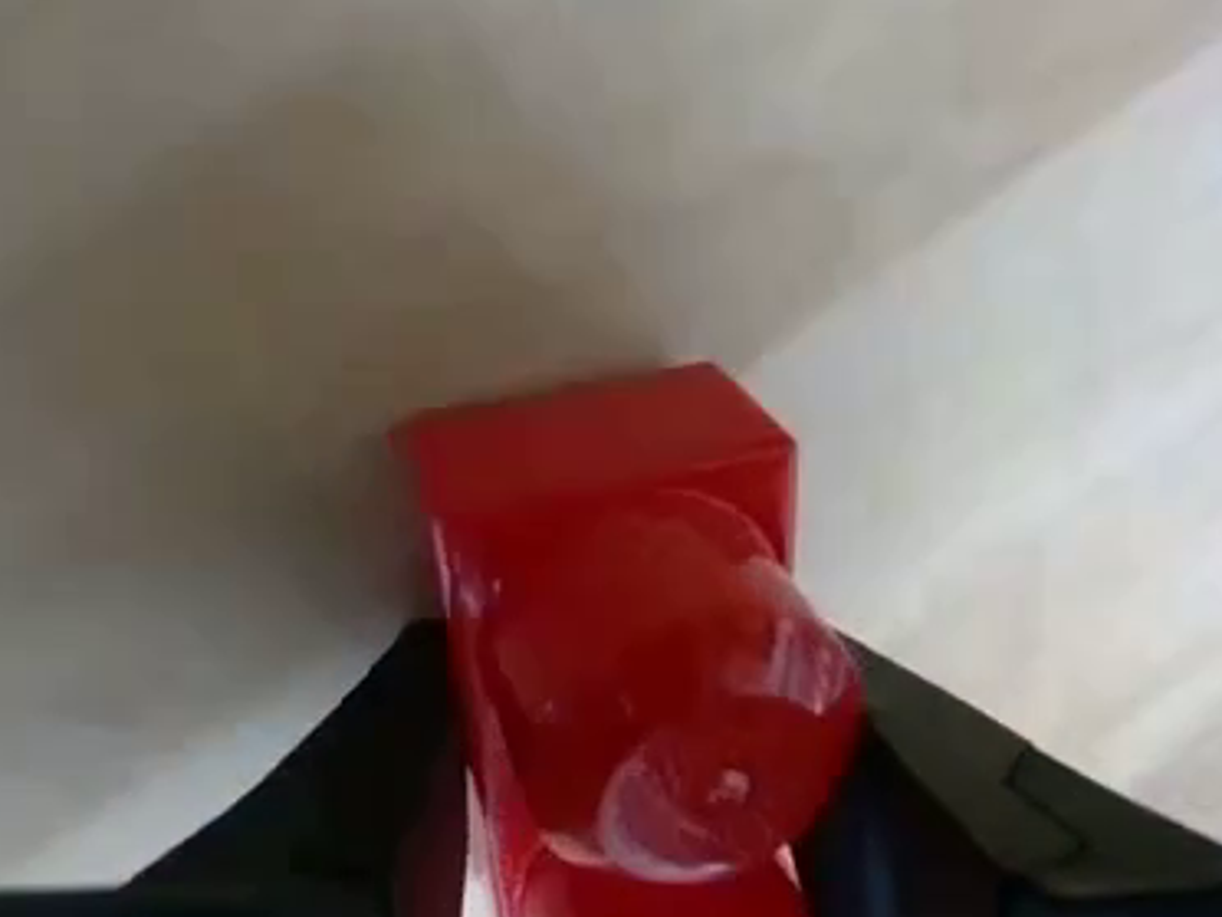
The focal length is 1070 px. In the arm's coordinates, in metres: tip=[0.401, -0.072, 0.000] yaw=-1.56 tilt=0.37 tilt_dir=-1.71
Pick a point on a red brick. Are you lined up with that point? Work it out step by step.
Red brick: at (629, 655)
Spot straight below the gripper: (585, 633)
Error right in the picture ≈ -0.014 m (measured in the arm's xy plane; from this camera angle, the point appears right of the landing spot)
Error up in the picture ≈ 0.021 m (measured in the arm's xy plane; from this camera angle, the point appears below the landing spot)
Picture right, in the arm's axes = (cos(yaw), sin(yaw)) = (cos(-1.56), sin(-1.56)) = (0.011, -1.000)
Picture up, in the arm's axes = (-sin(yaw), cos(yaw)) = (1.000, 0.011)
Move = error right × picture right + error up × picture up = -0.014 × (0.011, -1.000) + 0.021 × (1.000, 0.011) = (0.021, 0.014) m
New position = tip + move = (0.401, -0.072) + (0.021, 0.014) = (0.422, -0.058) m
Length of the move = √(0.021² + 0.014²) = 0.025 m
Lined up (within 0.02 m)? 0.025 ≥ 0.02, so no
